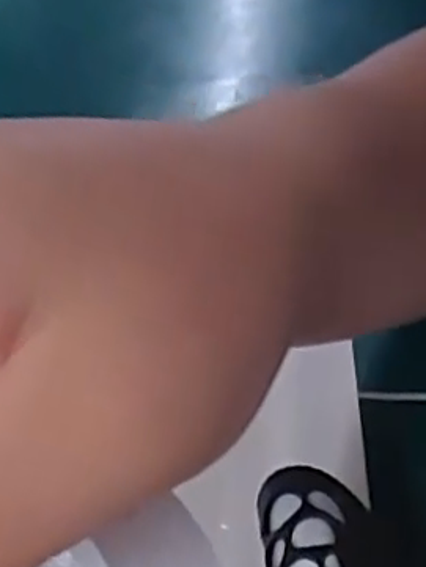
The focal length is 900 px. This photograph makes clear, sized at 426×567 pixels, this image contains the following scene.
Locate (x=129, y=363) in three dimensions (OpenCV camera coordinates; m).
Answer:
(-0.010, 0.010, 0.113)

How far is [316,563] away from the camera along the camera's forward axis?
0.601 feet

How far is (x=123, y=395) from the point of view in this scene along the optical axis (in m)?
0.113

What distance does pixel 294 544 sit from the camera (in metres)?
0.191

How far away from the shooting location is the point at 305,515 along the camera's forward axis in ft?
0.648

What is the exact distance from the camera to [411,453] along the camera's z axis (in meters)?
0.297

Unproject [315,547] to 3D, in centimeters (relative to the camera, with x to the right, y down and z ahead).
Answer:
(2.1, 5.3, 18.8)

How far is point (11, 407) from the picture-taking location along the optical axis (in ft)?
0.359

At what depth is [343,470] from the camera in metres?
0.293

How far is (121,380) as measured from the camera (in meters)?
0.113

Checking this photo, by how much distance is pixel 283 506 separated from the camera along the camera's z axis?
20.3cm
